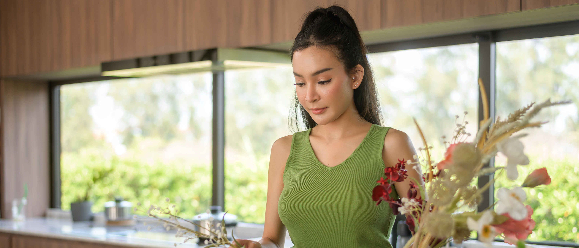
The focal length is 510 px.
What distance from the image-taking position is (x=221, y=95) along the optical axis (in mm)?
2906

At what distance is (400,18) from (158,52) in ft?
4.22

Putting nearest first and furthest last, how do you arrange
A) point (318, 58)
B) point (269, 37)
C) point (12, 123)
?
point (318, 58) → point (269, 37) → point (12, 123)

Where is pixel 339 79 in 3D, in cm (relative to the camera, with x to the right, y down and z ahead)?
(11, -10, 114)

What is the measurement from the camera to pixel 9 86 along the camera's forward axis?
3.58 meters

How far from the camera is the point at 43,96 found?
3.81m

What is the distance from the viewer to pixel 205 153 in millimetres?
5570

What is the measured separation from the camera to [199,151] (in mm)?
5648

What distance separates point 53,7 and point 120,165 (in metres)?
1.99

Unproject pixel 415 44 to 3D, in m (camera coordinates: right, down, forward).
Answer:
(0.56, -0.35, 2.30)

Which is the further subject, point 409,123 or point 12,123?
point 409,123

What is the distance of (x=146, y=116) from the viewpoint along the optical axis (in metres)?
5.79

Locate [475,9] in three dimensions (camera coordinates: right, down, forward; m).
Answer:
(0.63, -0.39, 1.73)

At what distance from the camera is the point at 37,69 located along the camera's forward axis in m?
3.24

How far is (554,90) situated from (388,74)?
5.96 ft

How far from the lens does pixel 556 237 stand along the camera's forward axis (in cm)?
265

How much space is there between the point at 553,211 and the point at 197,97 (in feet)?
12.0

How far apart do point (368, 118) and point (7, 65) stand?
3016mm

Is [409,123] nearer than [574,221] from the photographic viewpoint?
No

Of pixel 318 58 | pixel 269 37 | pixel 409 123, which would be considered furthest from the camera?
pixel 409 123

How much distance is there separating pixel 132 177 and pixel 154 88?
131cm

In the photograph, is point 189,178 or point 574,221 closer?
point 574,221

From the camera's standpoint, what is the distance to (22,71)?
3338mm
